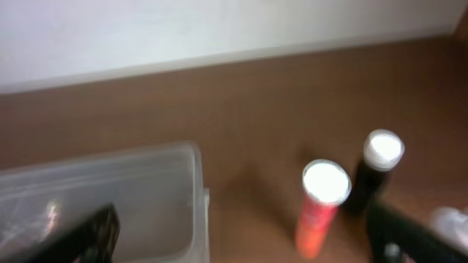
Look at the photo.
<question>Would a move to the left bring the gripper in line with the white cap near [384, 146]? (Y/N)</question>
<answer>N</answer>
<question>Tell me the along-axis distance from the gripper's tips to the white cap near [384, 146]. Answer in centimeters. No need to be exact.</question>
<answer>13 cm</answer>
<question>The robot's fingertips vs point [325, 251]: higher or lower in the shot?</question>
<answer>higher</answer>
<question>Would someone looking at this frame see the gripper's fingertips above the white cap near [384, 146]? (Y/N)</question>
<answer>N</answer>
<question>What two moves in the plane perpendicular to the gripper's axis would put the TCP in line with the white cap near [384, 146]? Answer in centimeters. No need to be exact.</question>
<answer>right 15 cm, then down 4 cm</answer>
